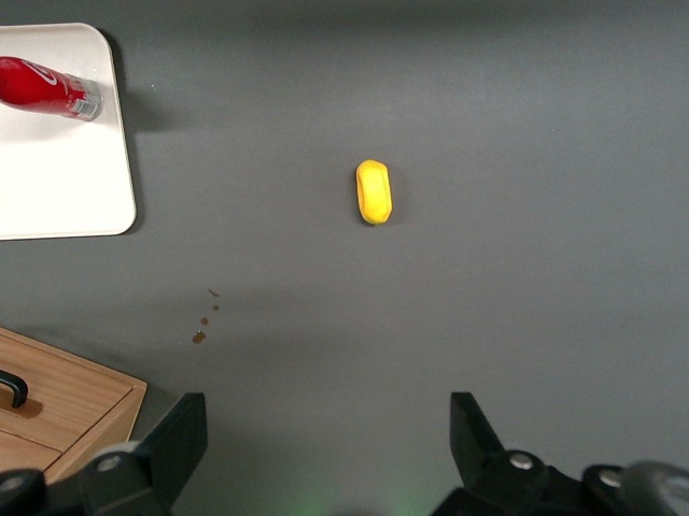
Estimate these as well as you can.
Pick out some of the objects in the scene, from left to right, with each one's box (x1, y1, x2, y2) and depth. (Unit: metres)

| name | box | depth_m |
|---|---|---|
| white tray | [0, 24, 136, 240] | 0.553 |
| red bottle | [0, 57, 102, 121] | 0.421 |
| wooden drawer box | [0, 328, 146, 483] | 0.517 |
| yellow object | [356, 160, 393, 225] | 0.519 |

